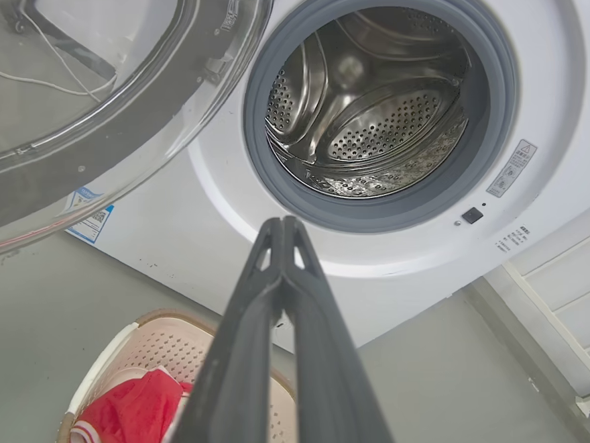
Let me check the distance from the surface at <31, 433> to the surface at <425, 410>. I'd say 35.8 inches.
Estimate depth: the surface at <104, 389>. Estimated at 17.8 inches.
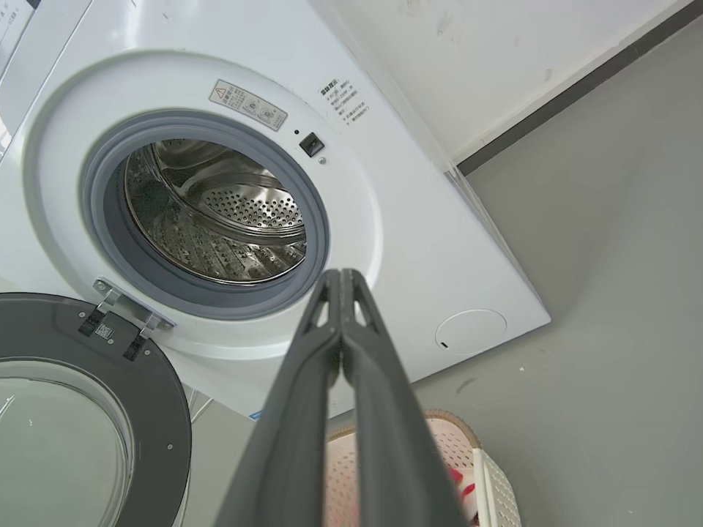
Let me check the distance from the surface at <112, 383> to the surface at <34, 437>. I'd say 4.3 inches.
Estimate depth: the surface at <34, 437>. Estimated at 17.6 inches.
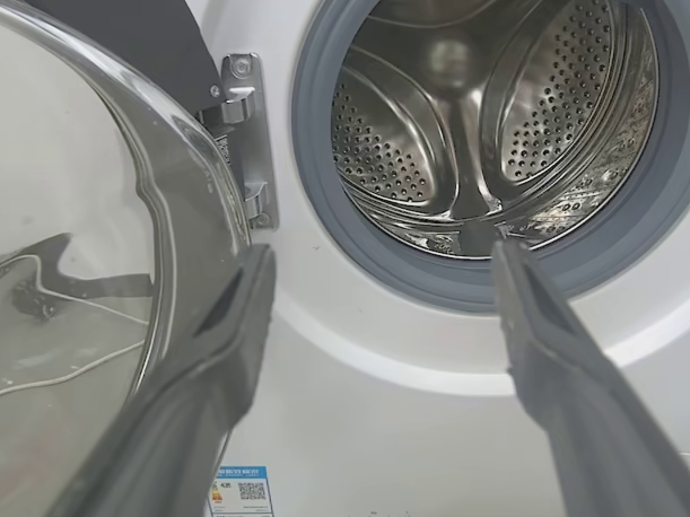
Let me check the distance from the surface at <98, 28> to the surface at <661, 137>. I'd say 16.7 inches.
Estimate depth: the surface at <98, 28>. Estimated at 11.1 inches.
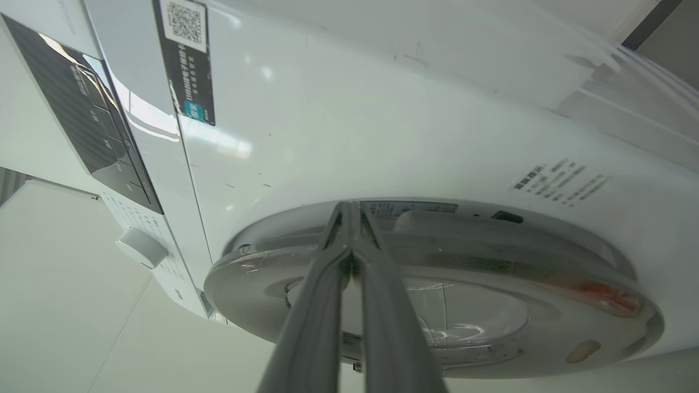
Let me check the distance from the surface at <60, 106> to the surface at <592, 212>. I'd say 15.6 inches.
Estimate depth: the surface at <320, 36>. Estimated at 5.1 inches.
